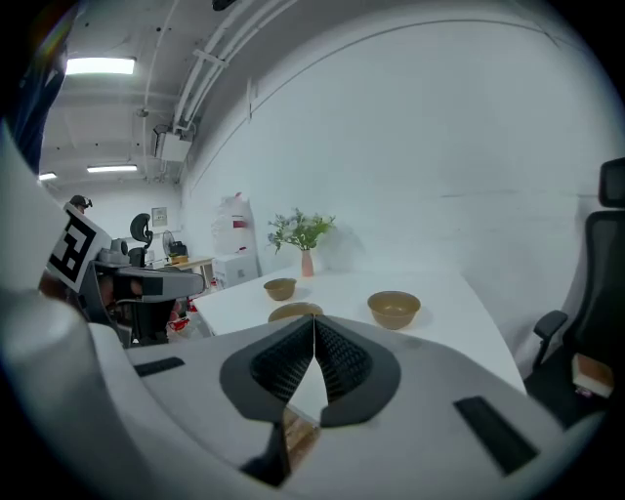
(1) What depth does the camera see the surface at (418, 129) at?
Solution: The camera is 43.8cm from the surface at (418, 129).
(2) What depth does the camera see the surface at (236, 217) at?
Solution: The camera is 111.6cm from the surface at (236, 217).
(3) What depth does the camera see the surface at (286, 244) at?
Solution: The camera is 98.0cm from the surface at (286, 244).
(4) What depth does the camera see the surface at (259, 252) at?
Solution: The camera is 119.6cm from the surface at (259, 252).
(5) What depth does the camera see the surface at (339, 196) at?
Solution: The camera is 70.8cm from the surface at (339, 196).
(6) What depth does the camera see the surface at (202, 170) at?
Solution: The camera is 206.5cm from the surface at (202, 170).
